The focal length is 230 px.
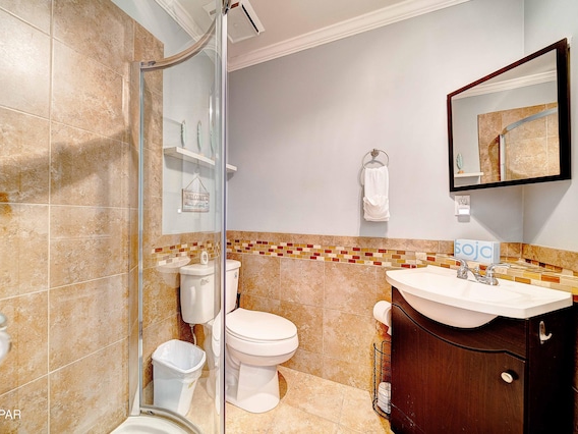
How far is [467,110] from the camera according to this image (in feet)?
4.39

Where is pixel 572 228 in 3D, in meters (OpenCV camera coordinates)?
(1.11, 0.05, 0.98)

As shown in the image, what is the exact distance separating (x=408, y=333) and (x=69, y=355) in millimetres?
1413

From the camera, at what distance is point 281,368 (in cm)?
171

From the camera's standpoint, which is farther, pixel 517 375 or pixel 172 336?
pixel 172 336

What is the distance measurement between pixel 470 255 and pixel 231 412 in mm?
1606

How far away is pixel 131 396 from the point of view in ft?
3.36

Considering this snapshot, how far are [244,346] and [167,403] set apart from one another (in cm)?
42

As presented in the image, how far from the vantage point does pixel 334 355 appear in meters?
1.59

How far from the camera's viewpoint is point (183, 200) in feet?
3.44

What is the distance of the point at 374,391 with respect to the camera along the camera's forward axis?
4.77 feet

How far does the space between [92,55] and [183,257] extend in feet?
2.95

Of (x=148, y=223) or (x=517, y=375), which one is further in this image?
(x=148, y=223)

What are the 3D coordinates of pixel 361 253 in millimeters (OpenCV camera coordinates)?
(469, 240, 1551)

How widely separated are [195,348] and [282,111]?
1.64m

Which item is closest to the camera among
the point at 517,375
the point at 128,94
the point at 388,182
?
the point at 517,375

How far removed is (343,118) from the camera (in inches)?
63.5

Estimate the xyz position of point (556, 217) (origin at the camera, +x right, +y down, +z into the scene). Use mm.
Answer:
(1151, 4, 1080)

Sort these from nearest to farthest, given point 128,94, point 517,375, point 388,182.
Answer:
point 517,375
point 128,94
point 388,182

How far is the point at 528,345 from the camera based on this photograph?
795 mm

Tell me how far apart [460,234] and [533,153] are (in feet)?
1.60

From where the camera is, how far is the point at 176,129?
3.51 feet

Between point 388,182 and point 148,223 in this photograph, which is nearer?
point 148,223
